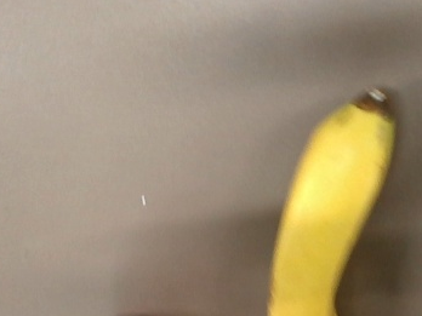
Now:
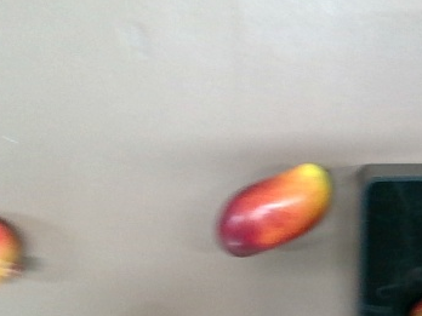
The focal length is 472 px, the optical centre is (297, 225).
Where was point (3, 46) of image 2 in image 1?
[92, 20]
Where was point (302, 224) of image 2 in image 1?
out of view
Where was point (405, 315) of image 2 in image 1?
out of view
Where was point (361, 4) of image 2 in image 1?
out of view
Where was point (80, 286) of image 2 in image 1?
out of view
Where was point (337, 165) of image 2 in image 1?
out of view
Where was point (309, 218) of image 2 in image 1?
out of view
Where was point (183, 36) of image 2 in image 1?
out of view
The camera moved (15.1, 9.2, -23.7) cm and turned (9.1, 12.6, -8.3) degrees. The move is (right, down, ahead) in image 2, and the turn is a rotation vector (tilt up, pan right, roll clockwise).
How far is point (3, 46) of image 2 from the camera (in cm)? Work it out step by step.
Match in image 1: (92, 20)
Lens distortion: small
With the camera's turn undone = (92, 20) rotated by (-9.1, -12.6, 8.3) degrees = (2, 49)
Disparity in y = 49 - 46 = 3 px, too small to triangulate
Depth ≈ 43.5 cm
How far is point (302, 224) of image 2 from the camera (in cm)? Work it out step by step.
Match in image 1: out of view, so can't triangulate
Depth ≈ 43.6 cm
